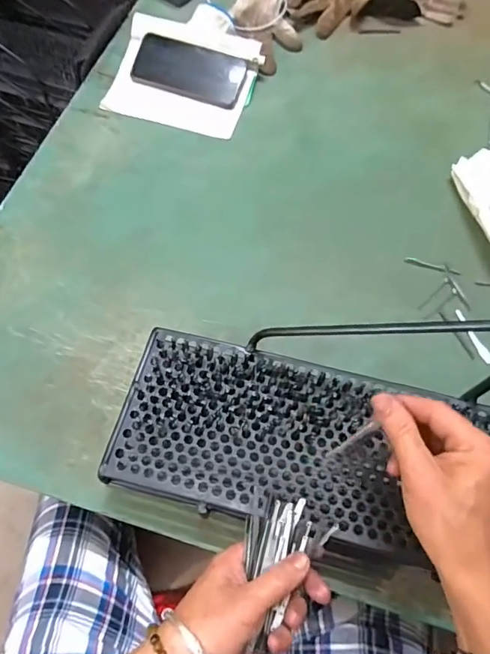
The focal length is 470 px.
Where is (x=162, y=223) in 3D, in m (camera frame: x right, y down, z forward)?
(-0.107, -0.134, 0.609)

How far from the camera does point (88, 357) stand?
1.666 feet

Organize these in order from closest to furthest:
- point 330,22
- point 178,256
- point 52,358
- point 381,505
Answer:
1. point 381,505
2. point 52,358
3. point 178,256
4. point 330,22

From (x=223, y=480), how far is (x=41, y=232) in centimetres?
39.4

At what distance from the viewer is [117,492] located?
1.442 ft

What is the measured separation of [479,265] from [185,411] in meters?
0.404

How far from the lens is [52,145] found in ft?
2.096

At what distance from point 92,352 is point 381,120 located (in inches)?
20.10

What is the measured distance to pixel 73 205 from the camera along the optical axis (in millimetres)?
609

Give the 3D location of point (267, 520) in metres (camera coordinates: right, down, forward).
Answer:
(0.018, 0.148, 0.359)

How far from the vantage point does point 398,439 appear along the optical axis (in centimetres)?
31.8

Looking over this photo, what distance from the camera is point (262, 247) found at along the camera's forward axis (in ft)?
1.926

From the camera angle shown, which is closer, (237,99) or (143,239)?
(143,239)

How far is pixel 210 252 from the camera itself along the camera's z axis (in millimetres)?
588

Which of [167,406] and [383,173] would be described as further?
[383,173]

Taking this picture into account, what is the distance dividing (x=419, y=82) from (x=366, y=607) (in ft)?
2.340

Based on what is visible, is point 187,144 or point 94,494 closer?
point 94,494

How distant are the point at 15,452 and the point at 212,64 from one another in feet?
1.948

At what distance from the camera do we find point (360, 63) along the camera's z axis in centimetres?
73.4

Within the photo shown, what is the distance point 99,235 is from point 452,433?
0.469 m

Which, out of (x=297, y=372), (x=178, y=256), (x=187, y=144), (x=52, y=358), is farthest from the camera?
(x=187, y=144)

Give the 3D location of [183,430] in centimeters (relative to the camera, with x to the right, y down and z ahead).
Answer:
(-5.3, 9.0, 40.8)

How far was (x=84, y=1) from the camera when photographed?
107.2 cm
